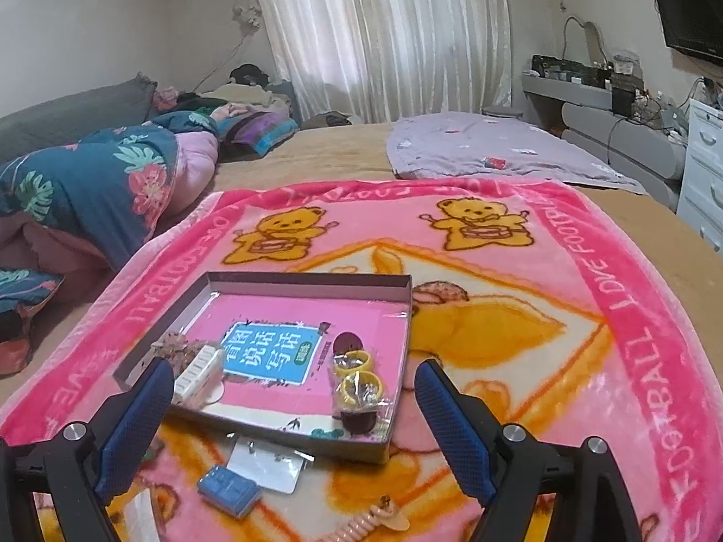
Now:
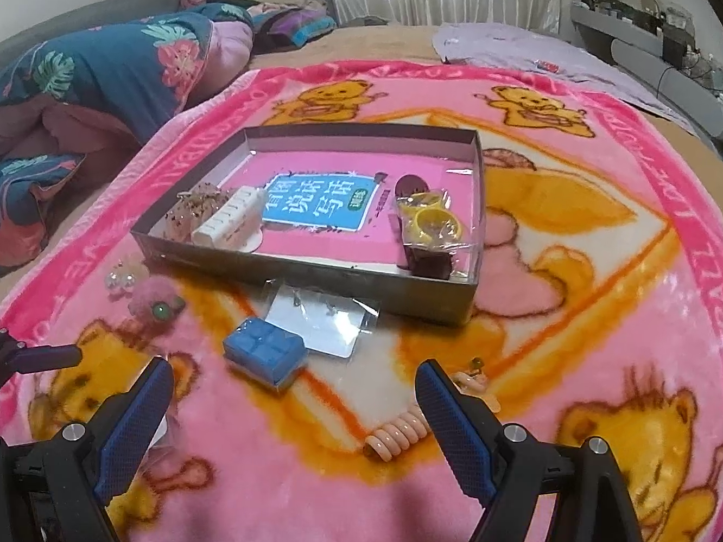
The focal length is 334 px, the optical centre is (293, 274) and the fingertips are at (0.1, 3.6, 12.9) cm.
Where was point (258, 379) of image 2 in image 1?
[224, 509]
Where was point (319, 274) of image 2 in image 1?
[268, 433]
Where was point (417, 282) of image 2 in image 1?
[342, 442]
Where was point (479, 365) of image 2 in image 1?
[387, 500]
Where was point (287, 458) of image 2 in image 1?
out of view
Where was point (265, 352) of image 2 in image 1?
[228, 493]
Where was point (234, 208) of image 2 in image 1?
[199, 369]
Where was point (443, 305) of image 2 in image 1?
[365, 453]
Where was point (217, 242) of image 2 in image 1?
[186, 400]
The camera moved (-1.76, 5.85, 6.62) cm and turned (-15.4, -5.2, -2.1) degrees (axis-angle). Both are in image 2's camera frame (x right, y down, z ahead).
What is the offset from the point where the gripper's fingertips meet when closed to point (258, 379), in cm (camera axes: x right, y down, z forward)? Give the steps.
In image 1: (224, 509)
Lens distortion: too large to triangulate
Depth by eye ≈ 18.8 cm
Right of the camera ≈ -2.0 cm
Down from the camera ≈ 6.2 cm
From the fingertips = (right, down, depth) - fingertips = (-2.0, 6.2, 18.8) - (0.1, 3.6, 12.9) = (-2.1, 2.6, 5.9) cm
Would closing now pinch that exact spot? no
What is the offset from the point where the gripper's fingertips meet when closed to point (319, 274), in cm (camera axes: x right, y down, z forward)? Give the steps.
In image 1: (268, 433)
Lens distortion: too large to triangulate
Depth by eye ≈ 21.1 cm
Right of the camera = (x - centre x) × depth / focal length = (319 - 293) × 21.1 / 334 = 1.6 cm
Down from the camera = (y - centre y) × depth / focal length = (274 - 274) × 21.1 / 334 = 0.0 cm
From the fingertips = (right, down, depth) - fingertips = (1.6, 0.0, 21.1) - (0.1, 3.6, 12.9) = (1.5, -3.6, 8.2) cm
Would closing now pinch that exact spot? no
